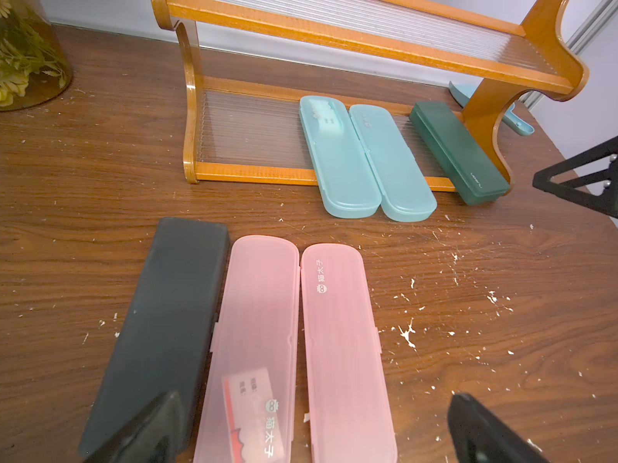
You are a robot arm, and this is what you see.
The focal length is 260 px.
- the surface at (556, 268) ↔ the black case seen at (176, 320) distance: 21.1 in
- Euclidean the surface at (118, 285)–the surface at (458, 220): 17.7 in
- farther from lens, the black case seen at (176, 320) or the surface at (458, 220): the surface at (458, 220)
